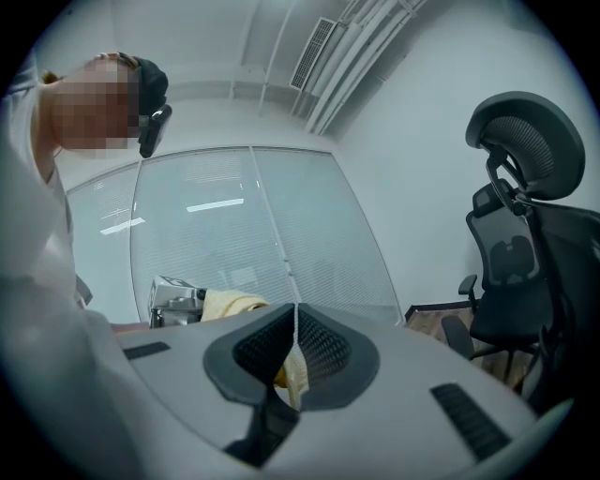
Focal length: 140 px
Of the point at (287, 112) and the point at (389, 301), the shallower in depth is the point at (389, 301).
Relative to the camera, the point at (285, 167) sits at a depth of 140 cm.
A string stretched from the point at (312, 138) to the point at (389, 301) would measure 232 cm.
